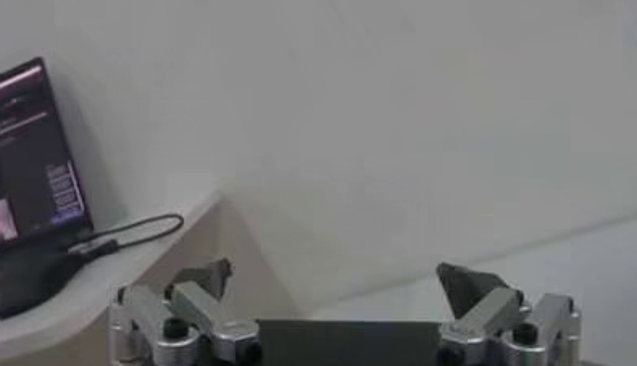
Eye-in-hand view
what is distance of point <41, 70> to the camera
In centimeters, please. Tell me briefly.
Maybe 71.4 centimetres.

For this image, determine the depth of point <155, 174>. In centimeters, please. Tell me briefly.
The depth is 74.3 centimetres.

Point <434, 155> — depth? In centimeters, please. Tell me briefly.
It's 67.3 centimetres away.

